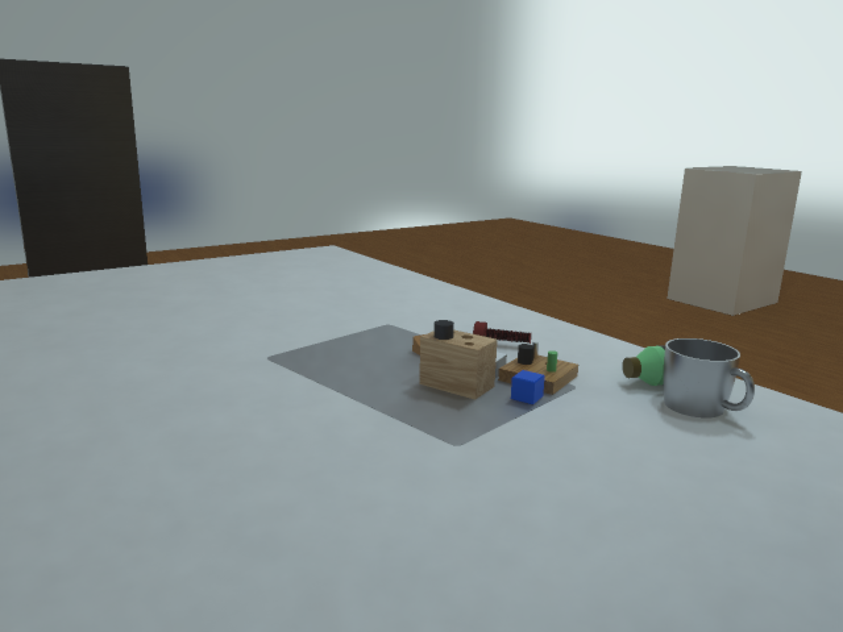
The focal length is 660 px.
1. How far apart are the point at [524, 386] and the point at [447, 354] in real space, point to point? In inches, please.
4.5
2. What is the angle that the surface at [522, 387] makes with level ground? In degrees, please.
89
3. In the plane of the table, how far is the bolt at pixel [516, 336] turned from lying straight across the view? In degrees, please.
15
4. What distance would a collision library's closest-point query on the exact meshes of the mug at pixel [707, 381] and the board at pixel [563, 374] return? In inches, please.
4.9
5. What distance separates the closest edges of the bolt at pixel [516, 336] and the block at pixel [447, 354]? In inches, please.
5.4
